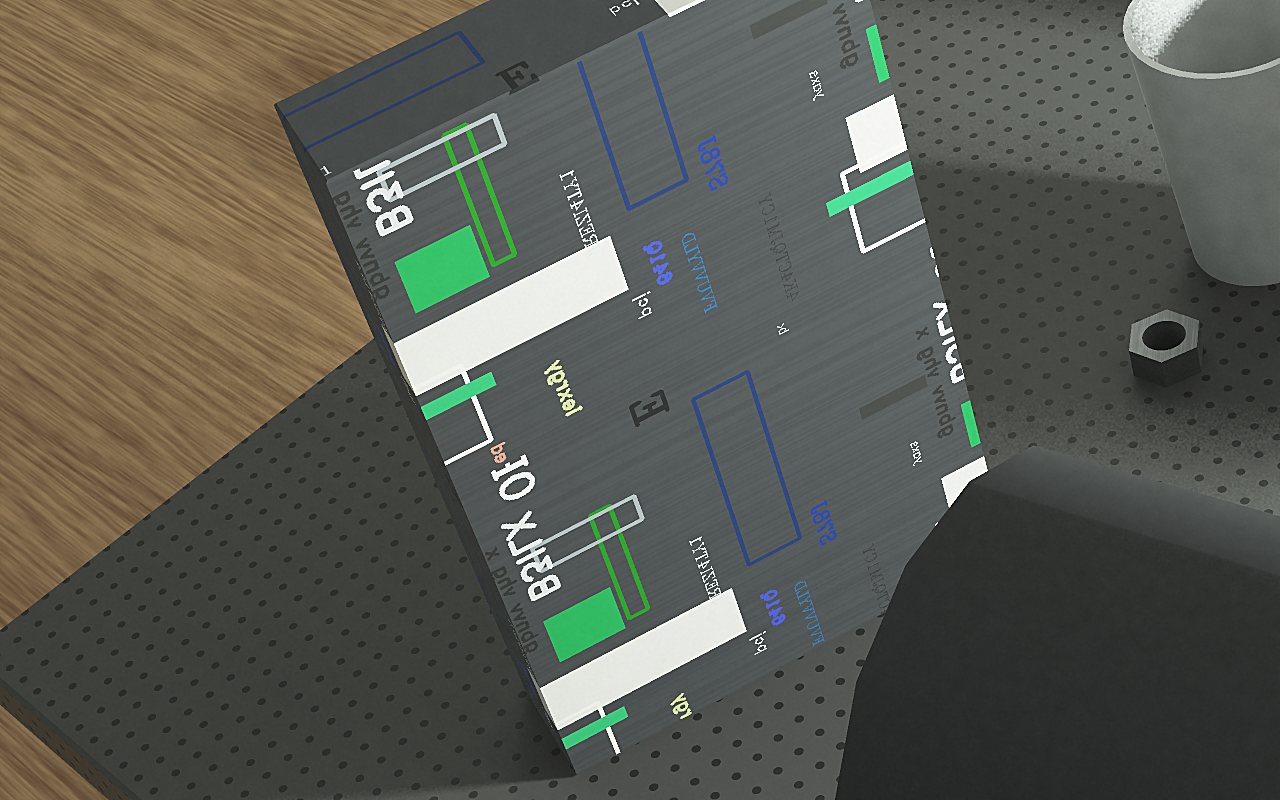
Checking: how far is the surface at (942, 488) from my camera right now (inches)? 41 in
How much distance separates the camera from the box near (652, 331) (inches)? 37 in
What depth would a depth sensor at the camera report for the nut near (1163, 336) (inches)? 44 in
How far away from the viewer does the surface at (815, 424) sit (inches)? 39 in
